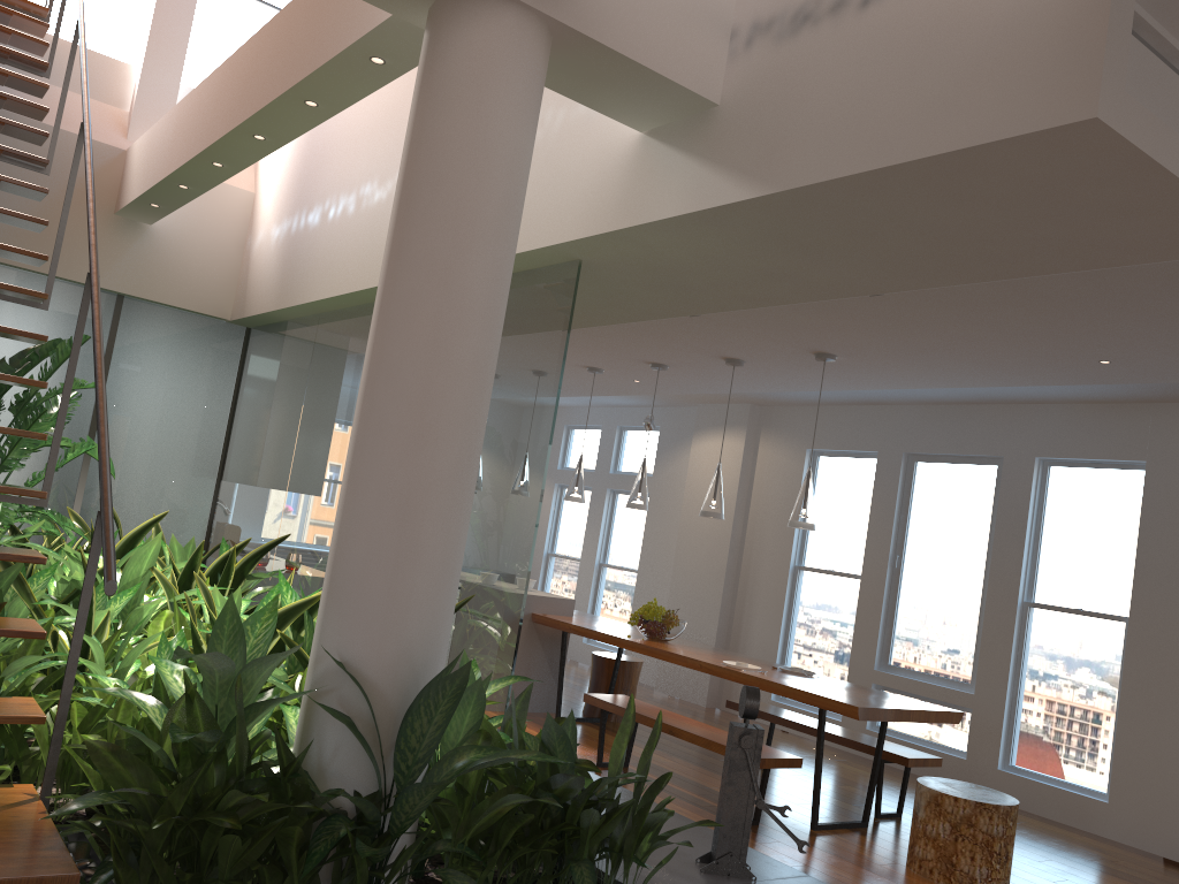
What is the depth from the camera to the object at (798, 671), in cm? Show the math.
Edges: (777, 668), (815, 675)
Actual size across the line of sight ≈ 23.3 cm
Size in pixels = √((815 − 777)² + (675 − 668)²) = 39 px
Focal length ≈ 1020 px
Distance = focal length × actual size / size in pixels = 1020 × 23.3 / 39 = 609.4 cm
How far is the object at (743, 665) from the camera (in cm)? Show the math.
Edges: (723, 661), (762, 671)
Actual size across the line of sight ≈ 23.4 cm
Size in pixels = √((762 − 723)² + (671 − 661)²) = 40 px
Distance = focal length × actual size / size in pixels = 1020 × 23.4 / 40 = 596.7 cm
